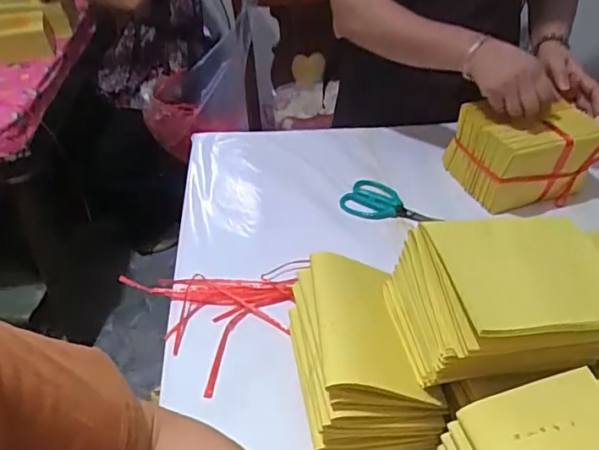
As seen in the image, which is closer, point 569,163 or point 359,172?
point 569,163

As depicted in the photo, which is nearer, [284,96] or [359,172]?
[359,172]

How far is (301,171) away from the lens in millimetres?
933

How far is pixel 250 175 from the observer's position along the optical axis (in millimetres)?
909

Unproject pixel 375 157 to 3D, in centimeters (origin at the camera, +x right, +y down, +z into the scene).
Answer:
(13.7, -12.2, 94.8)

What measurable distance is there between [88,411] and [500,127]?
27.11 inches

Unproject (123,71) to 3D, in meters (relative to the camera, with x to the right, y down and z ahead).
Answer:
(-0.612, -0.533, 1.826)

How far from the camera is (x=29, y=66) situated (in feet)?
4.612

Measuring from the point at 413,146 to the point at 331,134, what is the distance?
0.150 meters

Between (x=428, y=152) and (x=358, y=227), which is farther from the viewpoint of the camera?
(x=428, y=152)

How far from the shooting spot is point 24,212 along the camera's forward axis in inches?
64.40

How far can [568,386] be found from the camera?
0.415 meters

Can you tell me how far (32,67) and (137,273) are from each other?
2.421 feet

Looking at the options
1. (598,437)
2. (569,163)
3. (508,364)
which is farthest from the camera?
(569,163)

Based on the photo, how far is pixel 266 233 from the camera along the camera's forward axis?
924mm

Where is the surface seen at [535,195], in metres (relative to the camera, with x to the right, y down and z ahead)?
(0.354, -0.044, 0.786)

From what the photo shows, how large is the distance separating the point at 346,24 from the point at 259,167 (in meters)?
0.342

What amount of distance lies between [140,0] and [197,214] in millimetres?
1178

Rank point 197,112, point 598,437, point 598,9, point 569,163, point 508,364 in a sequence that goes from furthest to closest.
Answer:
1. point 197,112
2. point 598,9
3. point 569,163
4. point 508,364
5. point 598,437

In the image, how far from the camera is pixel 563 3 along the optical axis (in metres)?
1.082

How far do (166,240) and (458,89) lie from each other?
1.308 metres

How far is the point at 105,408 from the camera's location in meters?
0.264

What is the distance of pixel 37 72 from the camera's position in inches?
55.12
